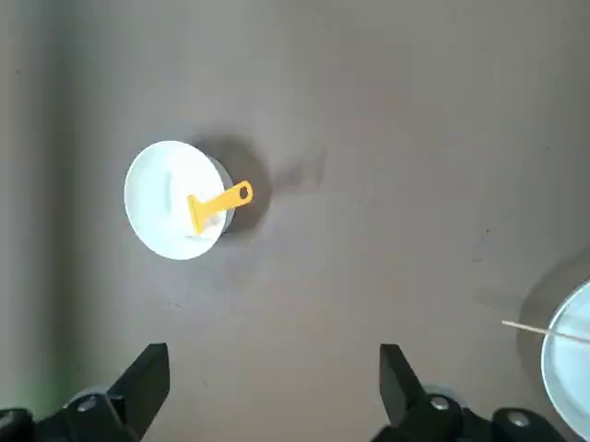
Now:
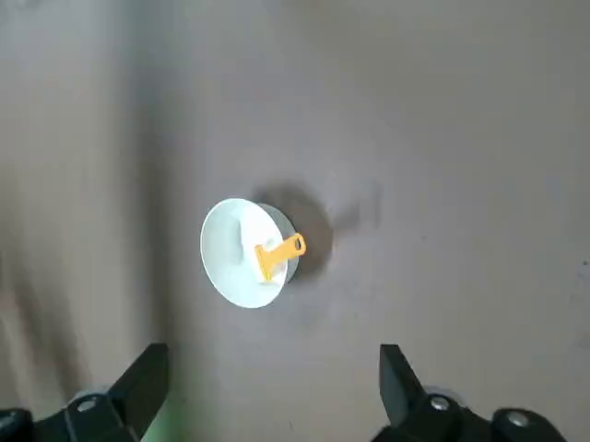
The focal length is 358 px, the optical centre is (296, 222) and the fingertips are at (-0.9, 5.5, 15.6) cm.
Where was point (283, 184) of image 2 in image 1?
[225, 134]
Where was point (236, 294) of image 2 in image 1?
[161, 244]
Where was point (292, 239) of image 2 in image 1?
[238, 188]
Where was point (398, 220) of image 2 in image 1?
[338, 183]
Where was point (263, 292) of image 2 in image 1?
[191, 245]
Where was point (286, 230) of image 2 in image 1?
[225, 181]
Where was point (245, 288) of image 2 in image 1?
[171, 240]
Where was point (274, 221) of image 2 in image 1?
[215, 168]
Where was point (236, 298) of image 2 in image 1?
[160, 249]
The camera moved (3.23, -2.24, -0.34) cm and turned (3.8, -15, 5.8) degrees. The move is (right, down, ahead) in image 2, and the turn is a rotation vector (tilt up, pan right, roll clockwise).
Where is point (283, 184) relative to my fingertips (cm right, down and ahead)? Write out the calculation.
In image 1: (225, 134)
Lens distortion: small
Corrected for the turn = (225, 134) rotated by (-3.8, 15, -5.8) degrees = (313, 163)
Parallax in x = 313 − 283 = 30 px
Pixels from centre = 313 − 296 = 17 px
Depth = (focal length × move right − pixels from centre × move ahead) / parallax = (358 × 3.23 − 17 × (-0.34)) / 30 = (1156.34 − (-5.78)) / 30 = 1162.12 / 30 = 38.7 cm
Right of the camera = (x − centre x) × depth / focal length = (283 − 296) × 38.7 / 358 = -1.4 cm
Down from the camera = (y − centre y) × depth / focal length = (184 − 222) × 38.7 / 358 = -4.1 cm
From the fingertips = (right, down, depth) − fingertips = (-1.4, -4.1, 38.7) − (-0.9, 5.5, 15.6) = (-0.5, -9.6, 23.1) cm
Is that point where the fingertips would close? no
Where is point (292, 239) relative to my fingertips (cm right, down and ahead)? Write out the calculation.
In image 1: (238, 188)
Lens distortion: small
Corrected for the turn = (238, 188) rotated by (-3.8, 15, -5.8) degrees = (330, 213)
Parallax in x = 330 − 292 = 38 px
Pixels from centre = 330 − 296 = 34 px
Depth = (focal length × move right − pixels from centre × move ahead) / parallax = (358 × 3.23 − 34 × (-0.34)) / 38 = (1156.34 − (-11.56)) / 38 = 1167.9 / 38 = 30.7 cm
Right of the camera = (x − centre x) × depth / focal length = (292 − 296) × 30.7 / 358 = -0.3 cm
Down from the camera = (y − centre y) × depth / focal length = (239 − 222) × 30.7 / 358 = 1.5 cm
From the fingertips = (right, down, depth) − fingertips = (-0.3, 1.5, 30.7) − (-0.9, 5.5, 15.6) = (0.6, -4.0, 15.1) cm
Is that point where the fingertips would close? no
